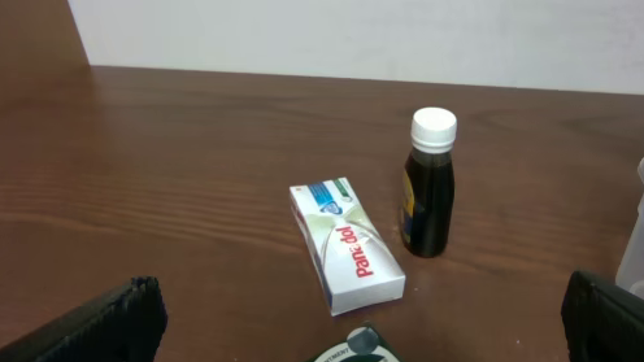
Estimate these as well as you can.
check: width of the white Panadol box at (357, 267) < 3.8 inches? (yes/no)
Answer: yes
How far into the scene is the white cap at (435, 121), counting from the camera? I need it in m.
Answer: 0.276 meters
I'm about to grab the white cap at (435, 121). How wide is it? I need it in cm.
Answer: 2.8 centimeters
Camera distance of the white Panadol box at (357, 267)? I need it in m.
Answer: 0.277 meters
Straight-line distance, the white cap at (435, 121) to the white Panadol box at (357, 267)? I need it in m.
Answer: 0.109 meters
